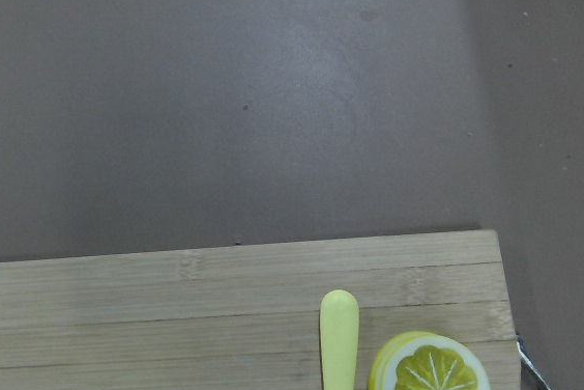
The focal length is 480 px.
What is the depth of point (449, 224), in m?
0.306
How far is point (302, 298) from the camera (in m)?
0.285
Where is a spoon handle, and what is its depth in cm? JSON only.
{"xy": [339, 311], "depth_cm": 27.4}
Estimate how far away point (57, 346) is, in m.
0.287
